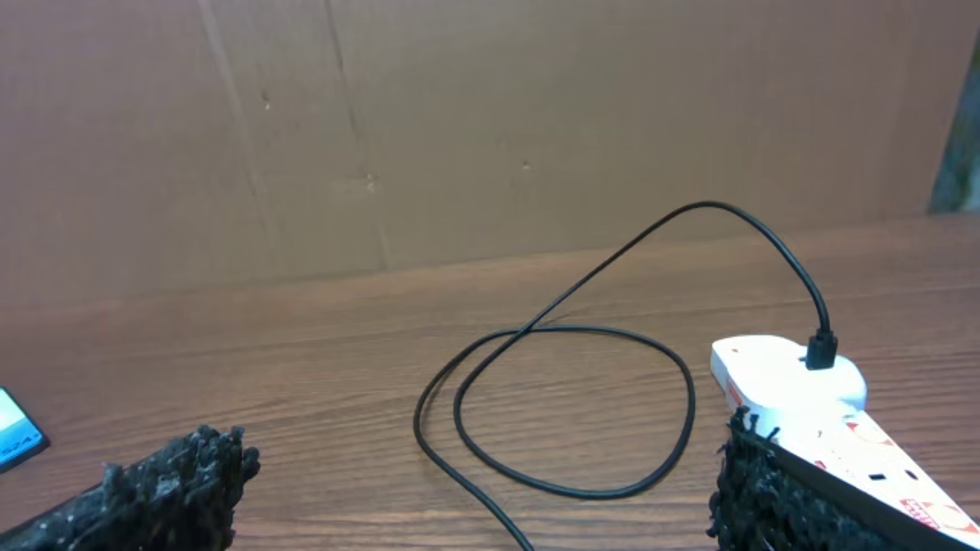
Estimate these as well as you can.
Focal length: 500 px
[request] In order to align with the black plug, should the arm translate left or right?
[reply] Right
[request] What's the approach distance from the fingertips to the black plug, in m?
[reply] 0.167 metres
